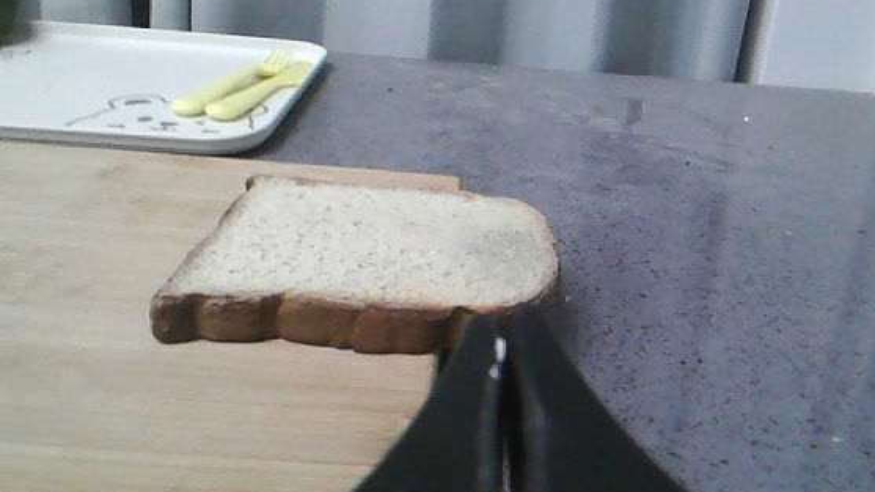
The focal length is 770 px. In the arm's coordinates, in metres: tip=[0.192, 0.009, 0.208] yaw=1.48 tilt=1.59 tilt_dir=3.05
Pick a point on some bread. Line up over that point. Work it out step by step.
Bread: pixel (365, 269)
Going straight down, the gripper lands: below the picture
Gap right in the picture ≈ -0.051 m
Gap up in the picture ≈ 0.158 m
Picture right, in the arm's axes = (cos(yaw), sin(yaw)) = (cos(1.48), sin(1.48)) = (0.091, 0.996)
Picture up, in the arm's axes = (-sin(yaw), cos(yaw)) = (-0.996, 0.091)
Move = gap right × picture right + gap up × picture up = -0.051 × (0.091, 0.996) + 0.158 × (-0.996, 0.091) = (-0.162, -0.036) m
Goal = tip + move = (0.192, 0.009) + (-0.162, -0.036) = (0.030, -0.027) m
Length of the move = √((-0.162)² + (-0.036)²) = 0.166 m
Lined up already (within 0.02 m)? 0.166 ≥ 0.02, so no
